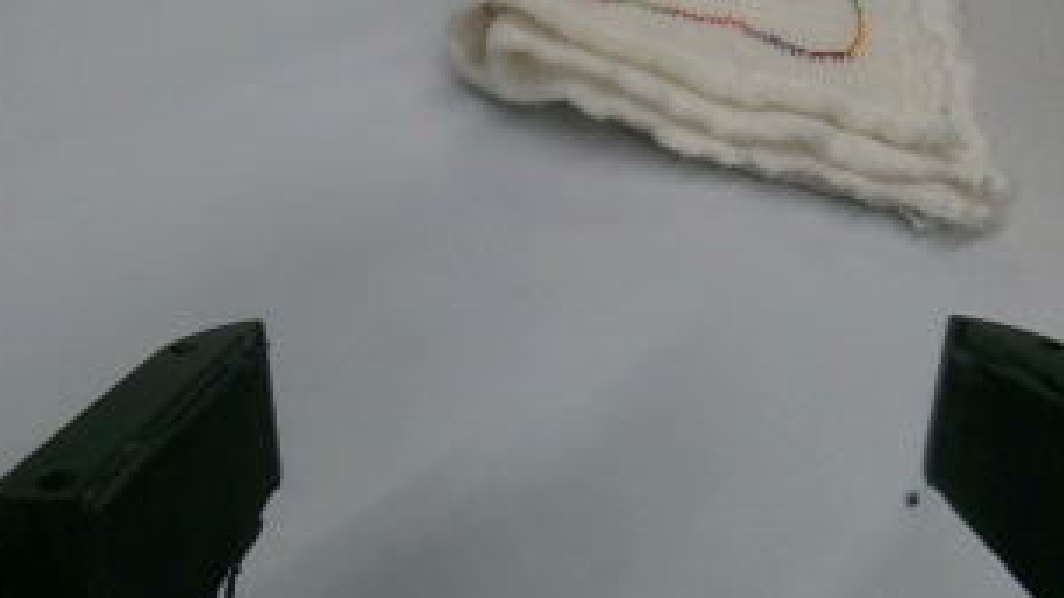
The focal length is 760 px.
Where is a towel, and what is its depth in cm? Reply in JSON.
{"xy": [729, 19], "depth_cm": 20.4}
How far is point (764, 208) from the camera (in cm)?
18.5
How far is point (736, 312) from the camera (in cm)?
16.6
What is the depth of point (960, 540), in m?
0.138
